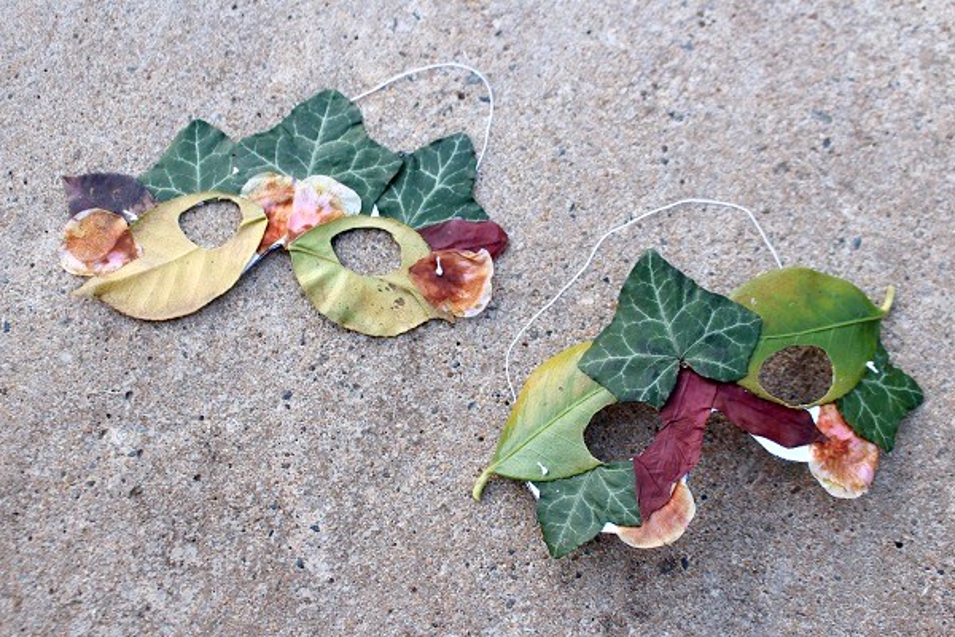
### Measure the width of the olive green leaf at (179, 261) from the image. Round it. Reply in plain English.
The true width of the olive green leaf at (179, 261) is 5 cm.

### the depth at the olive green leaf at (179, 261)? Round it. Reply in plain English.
The distance between the lens and the olive green leaf at (179, 261) is 65 cm.

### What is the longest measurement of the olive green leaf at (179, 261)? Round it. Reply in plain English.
The length of the olive green leaf at (179, 261) is about 9 cm.

